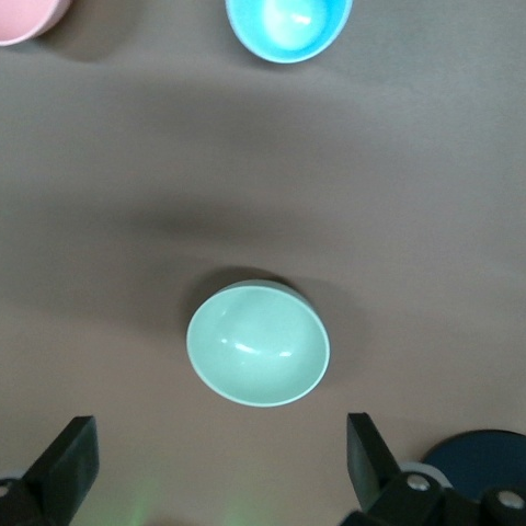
Distance from the fingertips to the blue bowl at (286, 32): 0.30 m.
Measured from the fingertips, the mint-green bowl at (256, 336) is 0.28 m away.
